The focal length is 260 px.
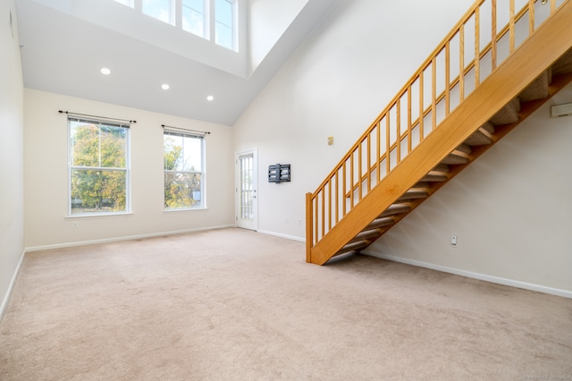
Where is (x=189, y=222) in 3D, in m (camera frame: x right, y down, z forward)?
(-2.32, 0.77, 6.25)

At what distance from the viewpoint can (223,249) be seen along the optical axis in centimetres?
452

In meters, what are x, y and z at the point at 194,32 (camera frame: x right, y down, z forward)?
(-1.75, -3.01, 4.94)

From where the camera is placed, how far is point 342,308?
2.32 metres

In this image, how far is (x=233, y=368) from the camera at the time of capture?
156cm

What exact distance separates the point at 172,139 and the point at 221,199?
6.17ft

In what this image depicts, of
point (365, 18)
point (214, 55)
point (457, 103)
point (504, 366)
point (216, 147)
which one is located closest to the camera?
point (504, 366)

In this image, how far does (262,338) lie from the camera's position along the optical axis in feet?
6.15

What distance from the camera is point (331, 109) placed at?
179 inches

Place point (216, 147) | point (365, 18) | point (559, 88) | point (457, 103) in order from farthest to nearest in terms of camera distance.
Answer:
point (216, 147) > point (365, 18) > point (457, 103) > point (559, 88)

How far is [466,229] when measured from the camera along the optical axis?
10.3 feet

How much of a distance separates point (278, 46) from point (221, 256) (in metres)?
4.03

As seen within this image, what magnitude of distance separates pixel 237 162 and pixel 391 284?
5.04 meters

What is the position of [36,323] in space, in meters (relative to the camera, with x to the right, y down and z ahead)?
(-2.02, 1.07, 2.09)

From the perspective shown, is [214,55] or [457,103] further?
[214,55]

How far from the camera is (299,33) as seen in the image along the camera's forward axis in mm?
4871

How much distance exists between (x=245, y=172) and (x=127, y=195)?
2672 mm

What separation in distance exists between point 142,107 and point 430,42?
5.32m

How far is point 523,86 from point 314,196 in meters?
2.34

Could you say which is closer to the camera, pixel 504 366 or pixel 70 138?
pixel 504 366

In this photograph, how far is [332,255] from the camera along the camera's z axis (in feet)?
11.2

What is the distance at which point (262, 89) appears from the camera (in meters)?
5.99
